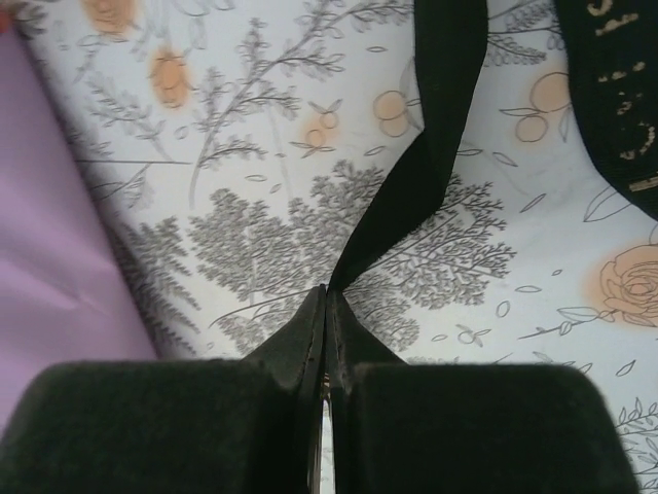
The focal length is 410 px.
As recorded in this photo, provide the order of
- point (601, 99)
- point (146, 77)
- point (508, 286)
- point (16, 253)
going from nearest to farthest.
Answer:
point (601, 99)
point (508, 286)
point (146, 77)
point (16, 253)

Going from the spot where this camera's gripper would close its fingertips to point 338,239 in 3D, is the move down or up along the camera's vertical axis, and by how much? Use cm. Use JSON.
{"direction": "up", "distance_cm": 2.2}

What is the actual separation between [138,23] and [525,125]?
0.486 feet

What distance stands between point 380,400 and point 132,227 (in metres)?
0.212

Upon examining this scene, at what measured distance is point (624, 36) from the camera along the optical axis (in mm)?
101

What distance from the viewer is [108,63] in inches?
6.75

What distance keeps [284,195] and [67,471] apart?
0.463 ft

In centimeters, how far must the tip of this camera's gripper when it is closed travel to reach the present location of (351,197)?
3.9

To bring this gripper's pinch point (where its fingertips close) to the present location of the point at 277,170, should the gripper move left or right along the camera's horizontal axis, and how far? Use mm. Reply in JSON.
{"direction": "left", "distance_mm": 20}

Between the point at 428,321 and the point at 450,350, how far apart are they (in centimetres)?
1.6

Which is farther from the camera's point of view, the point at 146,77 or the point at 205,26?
the point at 146,77

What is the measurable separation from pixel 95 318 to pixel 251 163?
0.121m

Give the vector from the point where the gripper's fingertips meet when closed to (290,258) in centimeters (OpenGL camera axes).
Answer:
(-1.6, 1.3, -3.0)

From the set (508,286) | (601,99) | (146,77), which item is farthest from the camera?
(146,77)

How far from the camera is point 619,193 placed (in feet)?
0.387

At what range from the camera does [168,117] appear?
0.563 feet

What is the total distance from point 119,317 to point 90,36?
13.4cm

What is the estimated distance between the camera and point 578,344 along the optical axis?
0.143 metres

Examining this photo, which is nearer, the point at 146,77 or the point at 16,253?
the point at 146,77

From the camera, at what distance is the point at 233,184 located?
0.569 ft

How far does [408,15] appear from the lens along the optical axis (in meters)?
0.120

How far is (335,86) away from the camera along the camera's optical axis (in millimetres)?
138

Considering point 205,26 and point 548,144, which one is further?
point 205,26

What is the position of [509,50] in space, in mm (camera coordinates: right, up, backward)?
(51, 55, -114)

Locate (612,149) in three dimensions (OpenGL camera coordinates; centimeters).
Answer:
(7.9, 2.7, -11.3)

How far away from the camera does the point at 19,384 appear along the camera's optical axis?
0.211m

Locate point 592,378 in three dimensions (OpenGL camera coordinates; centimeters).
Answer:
(9.6, -4.9, -14.7)
